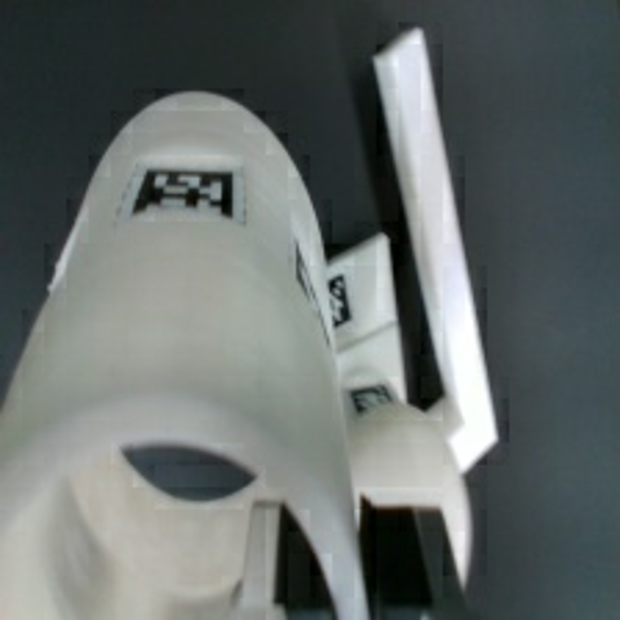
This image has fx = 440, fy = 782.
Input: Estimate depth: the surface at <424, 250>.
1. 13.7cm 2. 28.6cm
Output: 2. 28.6cm
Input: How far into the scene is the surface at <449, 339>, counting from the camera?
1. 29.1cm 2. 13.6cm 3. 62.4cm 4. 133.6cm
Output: 1. 29.1cm
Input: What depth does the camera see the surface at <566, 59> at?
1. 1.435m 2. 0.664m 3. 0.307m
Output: 3. 0.307m
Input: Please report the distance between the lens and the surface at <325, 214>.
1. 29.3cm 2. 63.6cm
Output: 1. 29.3cm
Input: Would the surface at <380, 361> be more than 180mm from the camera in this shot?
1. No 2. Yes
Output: 2. Yes
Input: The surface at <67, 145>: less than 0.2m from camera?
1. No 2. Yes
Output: 1. No
